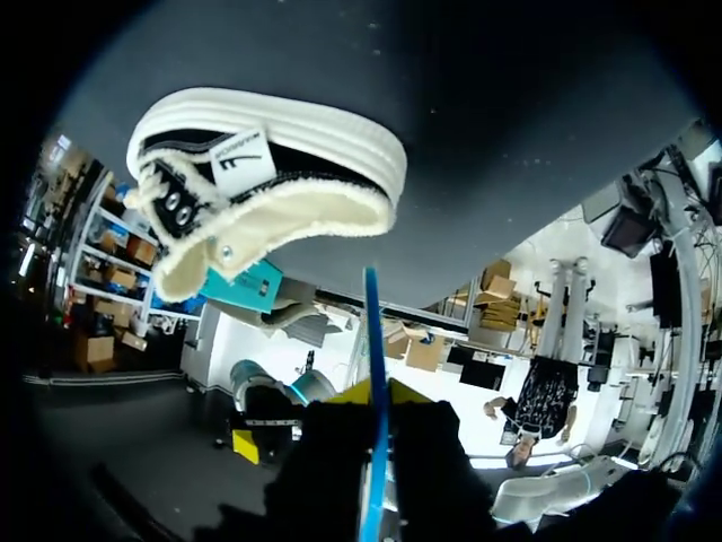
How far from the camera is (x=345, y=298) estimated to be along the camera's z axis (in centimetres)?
143.5

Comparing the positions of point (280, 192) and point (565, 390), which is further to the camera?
point (565, 390)

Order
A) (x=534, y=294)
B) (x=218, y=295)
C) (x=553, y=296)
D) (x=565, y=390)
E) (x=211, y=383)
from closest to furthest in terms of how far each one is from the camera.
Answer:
1. (x=218, y=295)
2. (x=565, y=390)
3. (x=553, y=296)
4. (x=534, y=294)
5. (x=211, y=383)

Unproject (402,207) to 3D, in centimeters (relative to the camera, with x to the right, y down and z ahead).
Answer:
(2.3, -7.3, 20.4)

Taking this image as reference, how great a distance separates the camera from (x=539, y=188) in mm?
120

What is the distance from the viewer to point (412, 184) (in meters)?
0.17

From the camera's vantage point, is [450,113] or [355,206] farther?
[355,206]

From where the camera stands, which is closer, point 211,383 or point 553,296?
point 553,296

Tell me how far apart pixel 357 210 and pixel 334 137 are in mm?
52

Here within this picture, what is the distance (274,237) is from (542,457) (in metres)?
4.96

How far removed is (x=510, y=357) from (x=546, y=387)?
61.88 inches

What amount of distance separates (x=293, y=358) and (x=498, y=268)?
2947 mm

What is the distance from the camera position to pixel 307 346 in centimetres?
329.3

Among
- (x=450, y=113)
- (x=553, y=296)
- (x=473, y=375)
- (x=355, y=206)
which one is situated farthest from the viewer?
(x=473, y=375)

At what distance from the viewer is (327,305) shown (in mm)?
1492

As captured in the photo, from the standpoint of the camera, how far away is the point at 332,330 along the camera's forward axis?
10.119 feet

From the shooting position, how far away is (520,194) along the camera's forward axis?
13.5 cm

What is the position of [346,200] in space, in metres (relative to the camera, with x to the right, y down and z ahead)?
(-0.019, -0.056, 0.143)

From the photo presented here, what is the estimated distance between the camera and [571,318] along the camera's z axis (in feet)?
4.27

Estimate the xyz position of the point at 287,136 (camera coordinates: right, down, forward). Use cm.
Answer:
(-4.8, -8.2, 10.1)

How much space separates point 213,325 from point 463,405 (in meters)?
4.14

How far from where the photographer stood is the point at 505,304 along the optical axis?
263.2cm

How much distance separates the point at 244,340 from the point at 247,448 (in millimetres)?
3824
